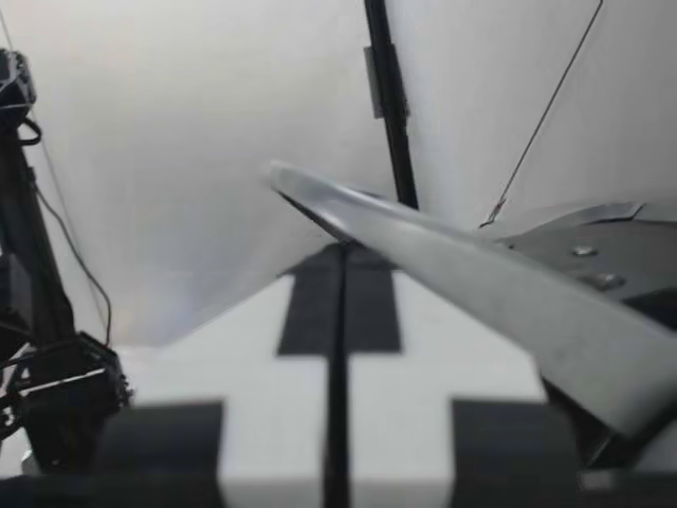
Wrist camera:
Input: How far is point <44, 265> to point <628, 138>, in millimeters? Roughly is fine.
Output: approx. 442 millimetres
Input: How far is point <376, 53> to point <396, 23>, in millimeters? Roughly is fine.
Output: approx. 39 millimetres
Input: How far is point <195, 173> to point <139, 331>, in millimeters? Roughly is fine.
Output: approx. 264 millimetres
Input: At what distance from the camera does point <183, 304> appear, in millimeters? Roughly is fine.
Output: approx. 930 millimetres
Input: Estimate the camera's range to point <44, 265>. Use millimeters. Roughly is fine.
Output: approx. 524 millimetres
